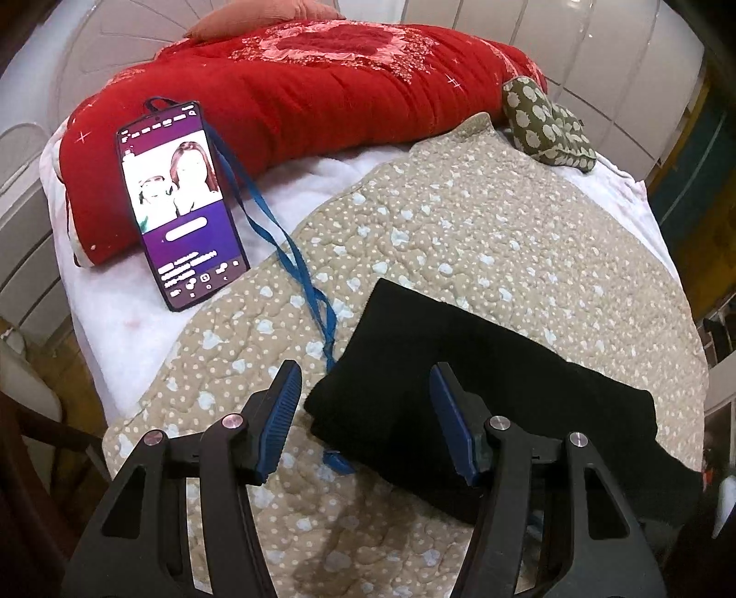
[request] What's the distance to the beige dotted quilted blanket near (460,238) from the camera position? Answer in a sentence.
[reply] It's roughly 27.9 cm from the lens.
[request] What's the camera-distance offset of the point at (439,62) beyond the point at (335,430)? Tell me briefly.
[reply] About 23.5 cm further away.
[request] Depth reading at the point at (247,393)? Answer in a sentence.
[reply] It's 15.4 cm away.
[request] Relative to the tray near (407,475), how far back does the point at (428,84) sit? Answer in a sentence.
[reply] I can't see the tray here.
